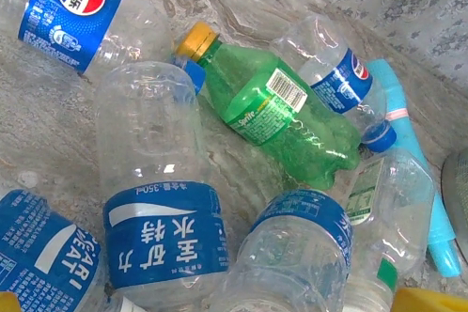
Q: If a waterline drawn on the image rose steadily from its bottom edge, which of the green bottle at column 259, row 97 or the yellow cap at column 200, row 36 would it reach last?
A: The yellow cap.
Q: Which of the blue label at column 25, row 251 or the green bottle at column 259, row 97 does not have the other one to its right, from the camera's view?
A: The green bottle.
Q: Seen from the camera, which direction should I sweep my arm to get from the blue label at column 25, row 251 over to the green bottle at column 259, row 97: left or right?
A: Right.
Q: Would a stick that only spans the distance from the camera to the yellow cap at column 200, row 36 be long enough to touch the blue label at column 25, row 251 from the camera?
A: Yes.
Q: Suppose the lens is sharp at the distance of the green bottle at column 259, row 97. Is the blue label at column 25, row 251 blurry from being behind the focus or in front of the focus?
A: In front of the focus.
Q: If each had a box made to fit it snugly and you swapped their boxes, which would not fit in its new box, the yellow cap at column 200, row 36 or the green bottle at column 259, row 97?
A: The green bottle.
